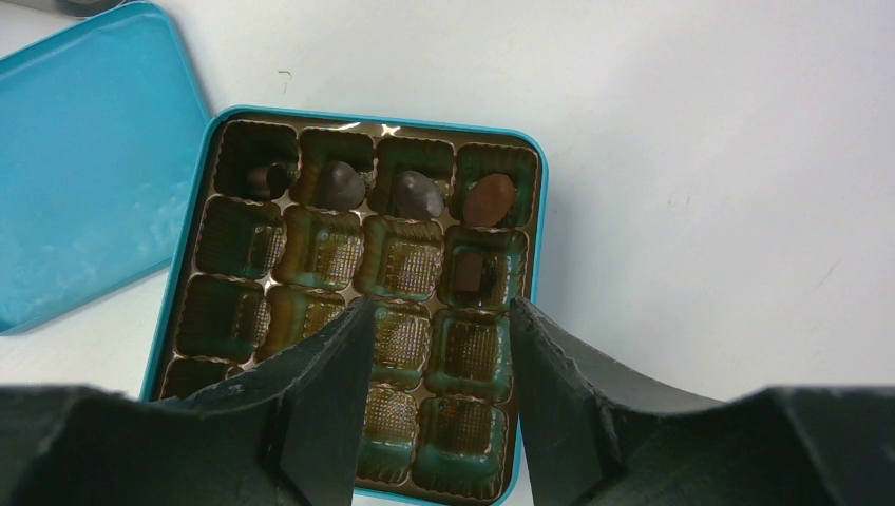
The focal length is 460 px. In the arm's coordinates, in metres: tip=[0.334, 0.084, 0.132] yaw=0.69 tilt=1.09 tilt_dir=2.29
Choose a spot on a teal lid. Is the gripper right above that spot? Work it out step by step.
Teal lid: pixel (103, 115)
Going straight down, the gripper lands at: (451, 322)
Gap right in the picture ≈ -0.239 m
Gap up in the picture ≈ 0.142 m
Picture right, in the arm's axes = (cos(yaw), sin(yaw)) = (cos(0.69), sin(0.69)) = (0.771, 0.637)
Picture up, in the arm's axes = (-sin(yaw), cos(yaw)) = (-0.637, 0.771)
Move = gap right × picture right + gap up × picture up = -0.239 × (0.771, 0.637) + 0.142 × (-0.637, 0.771) = (-0.275, -0.043) m
New position = tip + move = (0.334, 0.084) + (-0.275, -0.043) = (0.059, 0.041) m
Distance to move = √((-0.275)² + (-0.043)²) = 0.278 m
Lined up (within 0.02 m)? 0.278 ≥ 0.02, so no
